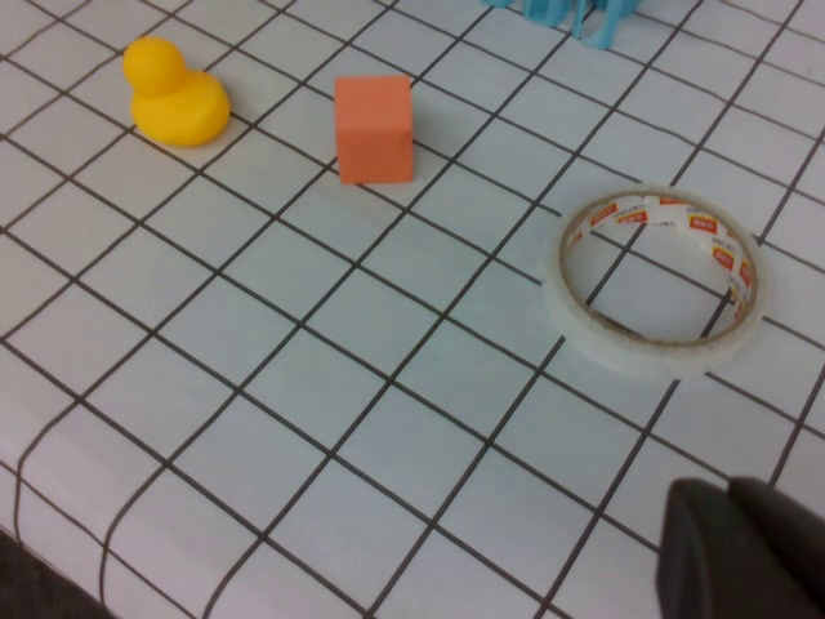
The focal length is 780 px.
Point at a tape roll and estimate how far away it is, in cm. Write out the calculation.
Location: (637, 355)
Endpoints: (549, 256), (763, 310)
Apparent size = √((763 - 549)² + (310 - 256)²) = 221 px
Real size ≈ 9.2 cm
Depth = focal length × real size / apparent size = 780 × 9.2 / 221 = 32.5 cm
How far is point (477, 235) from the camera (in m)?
0.377
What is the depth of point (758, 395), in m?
0.334
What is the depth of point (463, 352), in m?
0.342
